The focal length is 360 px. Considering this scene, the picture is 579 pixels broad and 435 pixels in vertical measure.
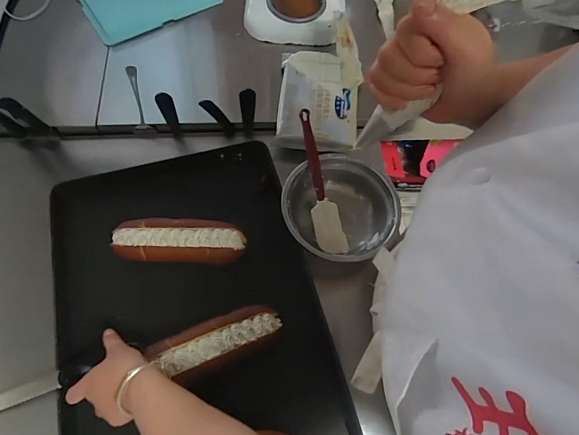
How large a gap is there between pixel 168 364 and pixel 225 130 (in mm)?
446

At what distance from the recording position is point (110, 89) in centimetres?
78.7

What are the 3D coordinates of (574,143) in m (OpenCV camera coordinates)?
(0.154, -0.040, 0.209)

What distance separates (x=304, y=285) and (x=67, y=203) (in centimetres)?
43.3

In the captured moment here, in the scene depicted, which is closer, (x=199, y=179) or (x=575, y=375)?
(x=575, y=375)

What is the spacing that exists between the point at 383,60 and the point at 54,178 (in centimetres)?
77.4

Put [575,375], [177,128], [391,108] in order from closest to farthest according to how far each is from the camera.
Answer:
1. [575,375]
2. [391,108]
3. [177,128]

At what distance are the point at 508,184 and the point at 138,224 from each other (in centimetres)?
51.5

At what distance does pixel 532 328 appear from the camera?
0.19m

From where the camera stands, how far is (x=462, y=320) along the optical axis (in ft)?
0.72

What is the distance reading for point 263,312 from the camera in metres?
0.54

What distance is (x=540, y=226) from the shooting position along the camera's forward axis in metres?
0.21

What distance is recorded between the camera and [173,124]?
0.70 metres

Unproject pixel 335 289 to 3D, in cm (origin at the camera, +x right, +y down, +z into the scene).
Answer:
(7.0, 11.3, 57.8)

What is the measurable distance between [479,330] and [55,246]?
2.108 ft

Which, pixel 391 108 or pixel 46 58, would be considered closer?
pixel 391 108

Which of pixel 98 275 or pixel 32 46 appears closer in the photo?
pixel 98 275

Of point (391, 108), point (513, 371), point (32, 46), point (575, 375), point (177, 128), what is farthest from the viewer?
point (32, 46)

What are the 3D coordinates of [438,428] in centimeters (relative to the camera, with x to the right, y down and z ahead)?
(7.8, 11.1, 19.8)

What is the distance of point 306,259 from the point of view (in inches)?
24.16

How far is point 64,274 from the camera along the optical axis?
59.4 centimetres

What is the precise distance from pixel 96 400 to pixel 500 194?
1.580 ft

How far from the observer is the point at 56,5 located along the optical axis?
784 mm
